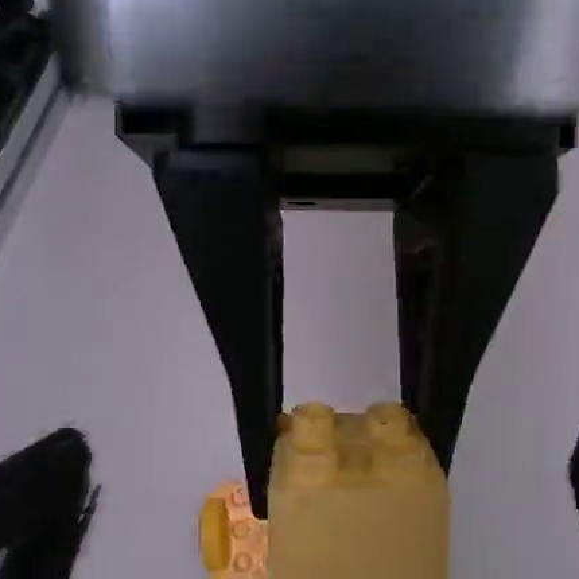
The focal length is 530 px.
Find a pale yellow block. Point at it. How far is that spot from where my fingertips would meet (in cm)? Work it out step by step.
Where the fingertips would meet: pixel (334, 455), depth ≈ 9.5 cm
Pale yellow block: pixel (360, 501), depth ≈ 8.9 cm
Ahead = object depth - fingertip depth = 8.9 - 9.5 = -0.6 cm
Right of the fingertips ≈ 0.4 cm
Down from the fingertips ≈ 0.6 cm
Total distance = √(ahead² + right² + down²) = √((-0.6)² + 0.4² + 0.6²) = 0.9 cm
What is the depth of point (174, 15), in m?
0.081
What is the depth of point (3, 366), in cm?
35.5
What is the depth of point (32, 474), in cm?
7.6
